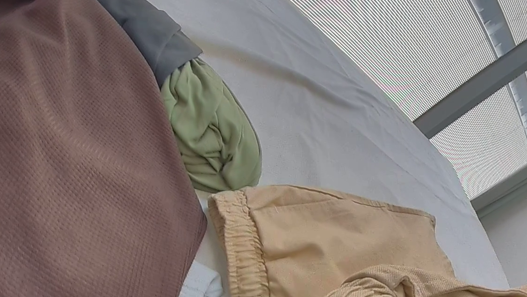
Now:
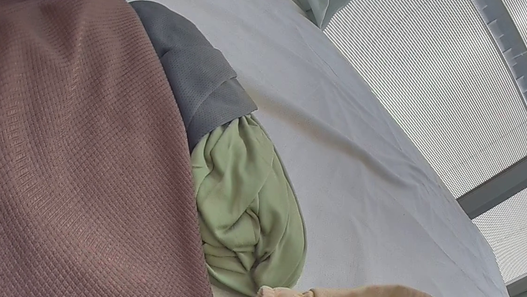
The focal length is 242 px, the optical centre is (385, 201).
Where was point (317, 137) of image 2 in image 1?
[260, 70]
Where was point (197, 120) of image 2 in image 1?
[160, 65]
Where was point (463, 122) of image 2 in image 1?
[410, 43]
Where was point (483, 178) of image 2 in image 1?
[436, 98]
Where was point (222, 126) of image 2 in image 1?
[179, 68]
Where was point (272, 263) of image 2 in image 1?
[235, 163]
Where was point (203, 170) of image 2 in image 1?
[171, 101]
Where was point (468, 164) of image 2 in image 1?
[420, 86]
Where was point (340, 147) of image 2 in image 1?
[282, 77]
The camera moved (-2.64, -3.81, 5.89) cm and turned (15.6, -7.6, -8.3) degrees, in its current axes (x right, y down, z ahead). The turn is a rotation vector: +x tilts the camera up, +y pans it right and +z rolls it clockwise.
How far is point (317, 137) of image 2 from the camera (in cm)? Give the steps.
Same point in image 1: (260, 70)
Lens distortion: too large to triangulate
Estimated depth ≈ 33.8 cm
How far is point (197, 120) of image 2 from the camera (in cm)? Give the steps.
Same point in image 1: (160, 65)
Lens distortion: too large to triangulate
Estimated depth ≈ 12.8 cm
